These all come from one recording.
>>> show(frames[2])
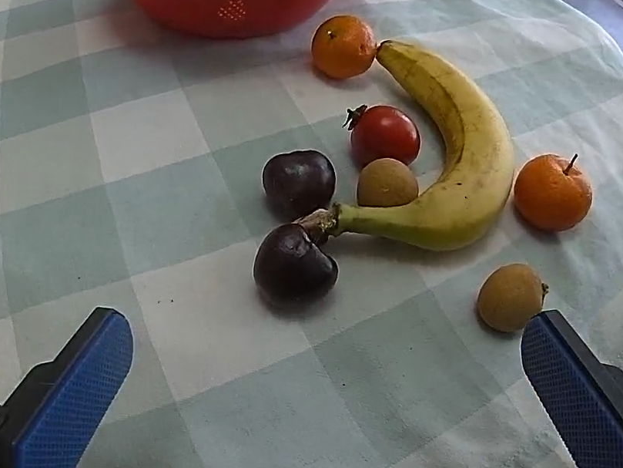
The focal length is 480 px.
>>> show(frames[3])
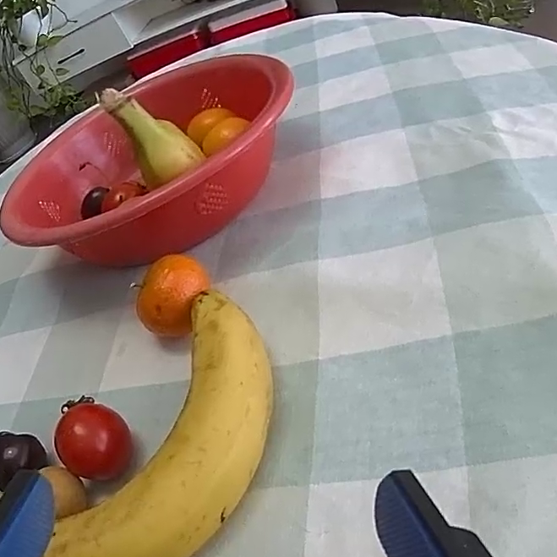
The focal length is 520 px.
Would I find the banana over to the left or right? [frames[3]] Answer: left
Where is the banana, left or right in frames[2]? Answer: right
